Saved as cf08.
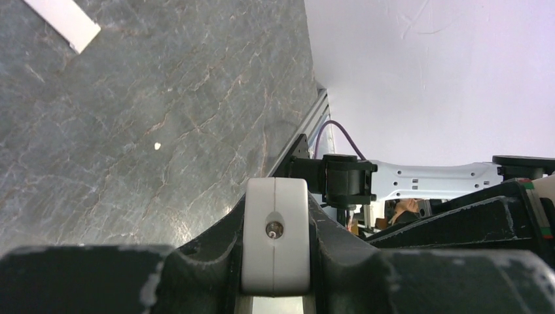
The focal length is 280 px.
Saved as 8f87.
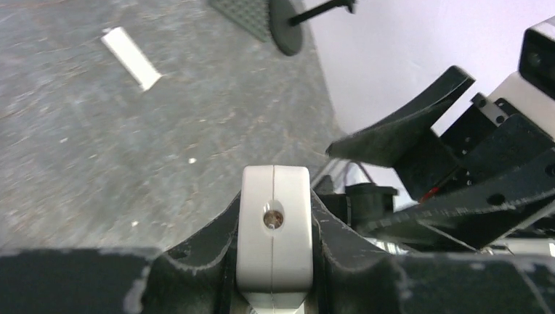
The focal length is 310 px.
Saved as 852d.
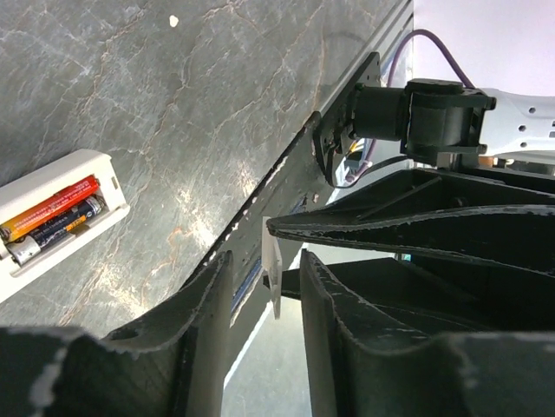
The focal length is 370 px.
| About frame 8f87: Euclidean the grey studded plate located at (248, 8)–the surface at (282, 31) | 88 mm |
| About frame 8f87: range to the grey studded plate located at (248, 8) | 485 mm |
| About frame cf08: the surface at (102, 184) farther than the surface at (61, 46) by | 29 mm |
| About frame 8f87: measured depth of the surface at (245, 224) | 81 mm |
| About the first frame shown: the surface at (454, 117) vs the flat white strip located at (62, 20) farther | the surface at (454, 117) |
